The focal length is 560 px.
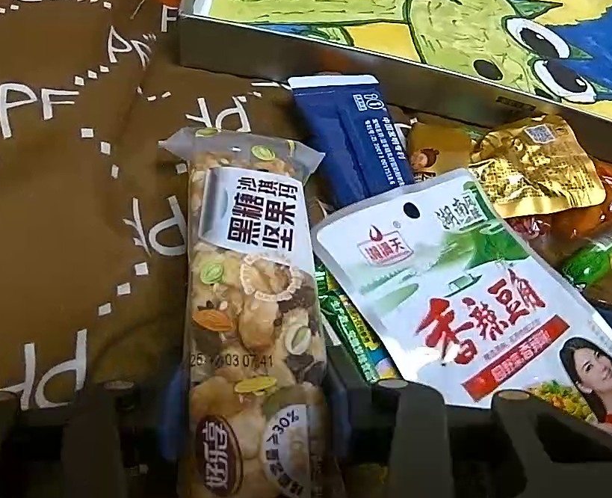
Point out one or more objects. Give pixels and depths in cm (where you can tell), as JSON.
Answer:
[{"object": "blue sachet", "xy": [353, 143], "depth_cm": 23.8}, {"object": "tray", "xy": [400, 68], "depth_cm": 26.4}, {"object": "thin green stick", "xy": [353, 334]}, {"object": "nut bar", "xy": [249, 330], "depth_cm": 13.2}, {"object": "gold packet", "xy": [534, 166], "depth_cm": 25.4}]

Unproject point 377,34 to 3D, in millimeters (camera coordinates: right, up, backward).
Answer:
(46, 131, -322)

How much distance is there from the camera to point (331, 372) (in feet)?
0.42

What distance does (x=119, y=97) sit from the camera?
0.675 ft

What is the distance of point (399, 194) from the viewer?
217 mm

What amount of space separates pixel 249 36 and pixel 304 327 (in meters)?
0.17

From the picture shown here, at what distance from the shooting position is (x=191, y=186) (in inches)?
6.16

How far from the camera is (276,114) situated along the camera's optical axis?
0.822 ft

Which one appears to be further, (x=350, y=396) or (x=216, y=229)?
(x=216, y=229)

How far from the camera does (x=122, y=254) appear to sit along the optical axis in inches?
6.50

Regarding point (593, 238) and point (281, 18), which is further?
point (281, 18)

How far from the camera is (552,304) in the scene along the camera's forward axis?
0.19 m

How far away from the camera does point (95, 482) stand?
0.214ft

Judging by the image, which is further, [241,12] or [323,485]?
[241,12]

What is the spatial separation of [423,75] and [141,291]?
0.18m

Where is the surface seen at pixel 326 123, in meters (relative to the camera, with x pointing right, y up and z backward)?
(0.010, 0.055, -0.240)

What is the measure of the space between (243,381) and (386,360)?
0.225 ft

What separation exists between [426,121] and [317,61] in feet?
0.22
